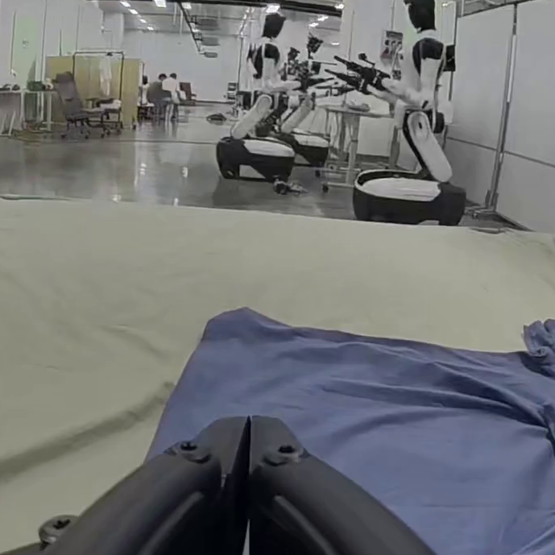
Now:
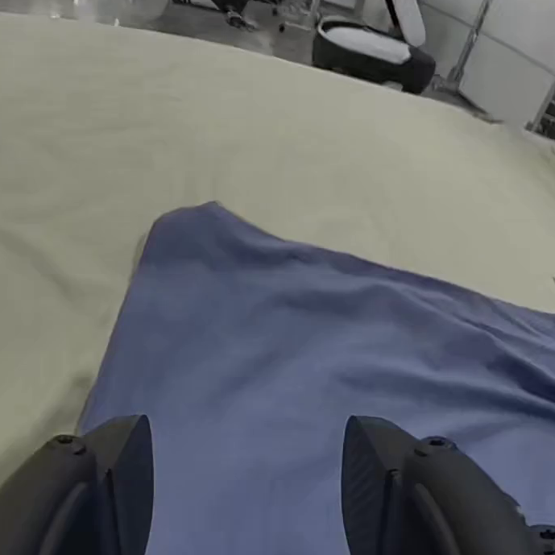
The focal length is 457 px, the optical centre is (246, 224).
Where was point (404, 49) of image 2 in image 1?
[434, 187]
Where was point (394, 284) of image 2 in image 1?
[365, 343]
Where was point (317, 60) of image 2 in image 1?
[359, 212]
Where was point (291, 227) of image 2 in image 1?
[300, 320]
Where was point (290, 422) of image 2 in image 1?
[284, 405]
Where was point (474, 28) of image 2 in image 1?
[498, 150]
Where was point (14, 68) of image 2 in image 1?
[105, 240]
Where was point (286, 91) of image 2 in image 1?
[308, 239]
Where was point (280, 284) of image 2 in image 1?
[287, 348]
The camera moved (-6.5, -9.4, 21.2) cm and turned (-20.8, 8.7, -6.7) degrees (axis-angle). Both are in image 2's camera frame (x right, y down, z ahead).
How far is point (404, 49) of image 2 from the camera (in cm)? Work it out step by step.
Same point in image 1: (434, 187)
Lens distortion: too large to triangulate
Depth ≈ 240.8 cm
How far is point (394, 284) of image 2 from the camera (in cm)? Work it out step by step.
Same point in image 1: (365, 343)
Lens distortion: small
Corrected for the turn = (365, 343) rotated by (20.8, -8.7, 6.7) degrees = (286, 182)
Parallax in x = 286 - 394 = -108 px
Pixels from centre = 286 - 246 = 40 px
Depth = (focal length * move right - pixels from centre * move ahead) / parallax = (457 * (-6.5) - 40 * 21.2) / (-108) = (-2970.5 - 848) / (-108) = -3818.5 / (-108) = 35.4 cm
